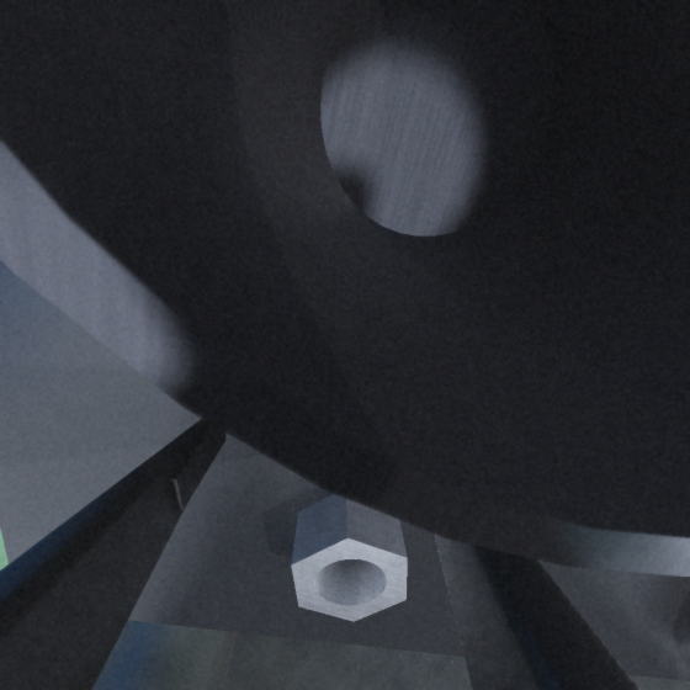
Is the nut at pixel (348, 579) nearer the camera than the cup at pixel (440, 147), or is it the reverse?
Answer:
the cup
Order the point at (256, 592) and the point at (292, 665) by distance to the camera: which is closest?
Answer:
the point at (256, 592)
what depth is the point at (425, 498) at
[cm]
Answer:
~1.5 cm
is the point at (444, 668) more distant from the lens than the point at (107, 640)
Yes or no?
Answer:
yes
How much distance separates the camera from the point at (409, 3), in cm?
Answer:
~6.4 cm
How far does the camera sit from the point at (300, 670), in cm?
Answer:
~32.4 cm
